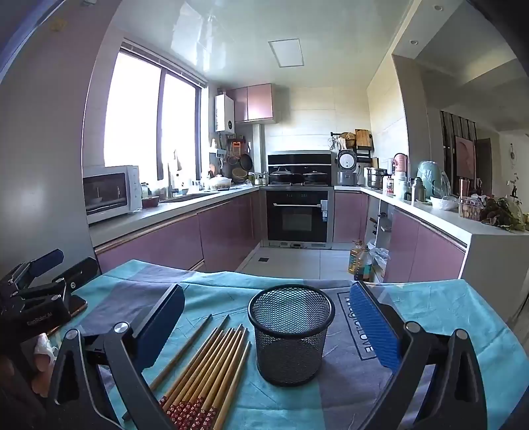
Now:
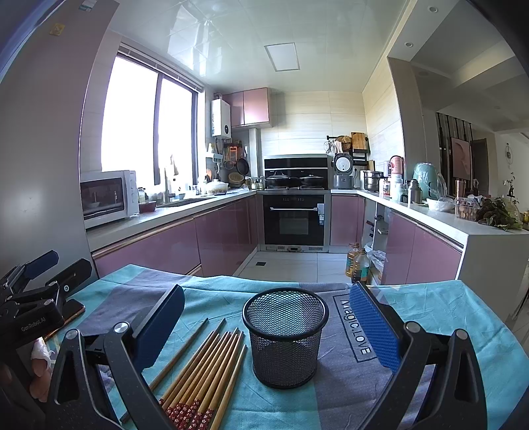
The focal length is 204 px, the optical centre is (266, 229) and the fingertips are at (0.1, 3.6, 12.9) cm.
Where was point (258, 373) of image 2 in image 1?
[262, 370]
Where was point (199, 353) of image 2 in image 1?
[203, 349]
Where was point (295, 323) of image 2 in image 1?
[300, 320]
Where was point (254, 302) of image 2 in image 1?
[259, 298]
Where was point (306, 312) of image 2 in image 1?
[311, 309]
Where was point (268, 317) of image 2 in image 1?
[274, 314]
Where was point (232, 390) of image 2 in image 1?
[236, 387]
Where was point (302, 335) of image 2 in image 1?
[308, 333]
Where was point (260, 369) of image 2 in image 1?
[264, 367]
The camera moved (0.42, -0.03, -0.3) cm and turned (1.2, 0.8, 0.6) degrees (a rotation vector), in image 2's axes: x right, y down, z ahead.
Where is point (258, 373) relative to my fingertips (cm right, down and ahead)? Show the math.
In image 1: (262, 370)
Lens distortion: too large to triangulate
Depth ~ 19.6 cm
Right of the camera ~ -1.0 cm
Down from the camera ~ 16.9 cm
Offset = (right, down, depth) - fingertips = (-1.0, 16.9, 19.6) - (0.1, 3.6, 12.9) = (-1.1, 13.3, 6.7) cm
If I closed now, would that point be between the fingertips? no
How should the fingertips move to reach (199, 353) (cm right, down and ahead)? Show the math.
In image 1: (203, 349)
Lens distortion: too large to triangulate
Depth ~ 23.4 cm
Right of the camera ~ -9.3 cm
Down from the camera ~ 17.1 cm
Offset = (right, down, depth) - fingertips = (-9.3, 17.1, 23.4) - (0.1, 3.6, 12.9) = (-9.4, 13.5, 10.5) cm
If I closed now, would that point be between the fingertips? no
